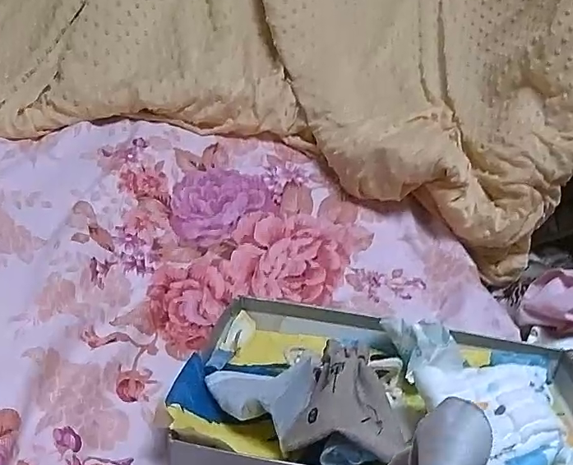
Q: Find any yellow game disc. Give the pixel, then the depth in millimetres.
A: Not in view.
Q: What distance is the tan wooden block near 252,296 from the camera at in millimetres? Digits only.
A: Not visible.
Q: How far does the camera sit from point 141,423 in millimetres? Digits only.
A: 453
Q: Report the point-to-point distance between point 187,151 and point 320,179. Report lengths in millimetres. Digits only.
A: 179
